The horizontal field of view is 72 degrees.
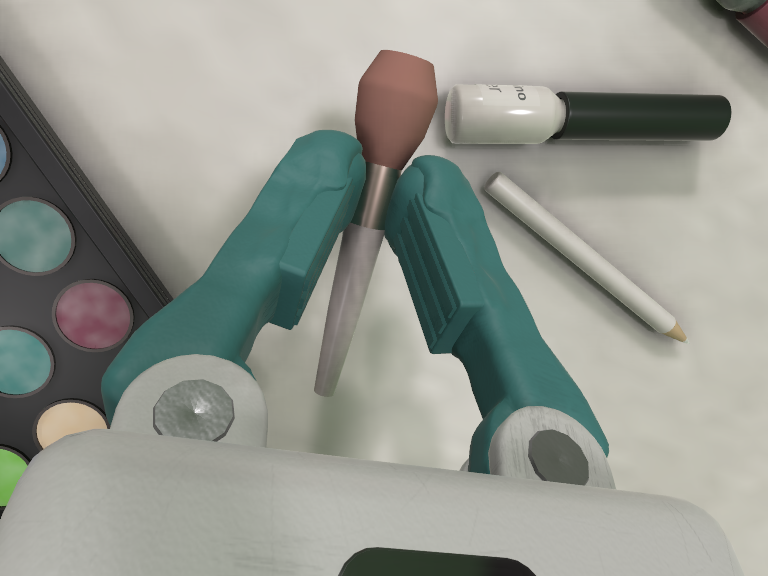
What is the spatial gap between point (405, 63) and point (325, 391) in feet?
0.255

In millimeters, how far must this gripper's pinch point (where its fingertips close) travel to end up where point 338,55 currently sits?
61

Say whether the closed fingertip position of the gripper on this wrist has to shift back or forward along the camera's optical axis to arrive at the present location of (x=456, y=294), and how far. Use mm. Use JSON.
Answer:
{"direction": "back", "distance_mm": 28}

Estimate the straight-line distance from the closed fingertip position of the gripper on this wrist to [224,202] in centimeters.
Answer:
6.3

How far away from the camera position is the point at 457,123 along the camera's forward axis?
0.154m

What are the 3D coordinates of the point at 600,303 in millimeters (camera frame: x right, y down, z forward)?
(80, 6, 194)

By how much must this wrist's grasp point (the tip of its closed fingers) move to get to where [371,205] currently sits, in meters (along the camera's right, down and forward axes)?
(-0.001, 0.006, -0.004)

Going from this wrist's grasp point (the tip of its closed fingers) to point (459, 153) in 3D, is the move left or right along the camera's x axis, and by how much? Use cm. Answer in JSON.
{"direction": "right", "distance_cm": 2.7}

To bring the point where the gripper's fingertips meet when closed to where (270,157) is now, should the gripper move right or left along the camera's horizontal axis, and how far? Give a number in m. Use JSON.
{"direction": "left", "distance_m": 0.033}

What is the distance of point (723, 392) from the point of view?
0.210 m

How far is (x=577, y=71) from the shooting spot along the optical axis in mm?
171

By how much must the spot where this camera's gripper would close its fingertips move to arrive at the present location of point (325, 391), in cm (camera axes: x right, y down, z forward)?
(-1.2, 5.0, 1.0)

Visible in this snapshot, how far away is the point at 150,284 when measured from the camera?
15.2cm

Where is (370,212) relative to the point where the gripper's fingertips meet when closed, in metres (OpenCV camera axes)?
(-0.001, 0.007, -0.004)

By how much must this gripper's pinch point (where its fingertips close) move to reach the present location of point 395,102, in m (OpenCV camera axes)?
(0.004, -0.014, -0.013)

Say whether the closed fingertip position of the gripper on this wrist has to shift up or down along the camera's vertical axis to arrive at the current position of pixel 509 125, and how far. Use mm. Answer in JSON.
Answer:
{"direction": "up", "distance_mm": 24}

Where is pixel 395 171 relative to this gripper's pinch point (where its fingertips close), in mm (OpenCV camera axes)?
(5, -2, -5)

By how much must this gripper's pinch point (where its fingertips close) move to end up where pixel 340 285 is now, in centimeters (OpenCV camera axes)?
(-0.8, 2.3, 0.2)
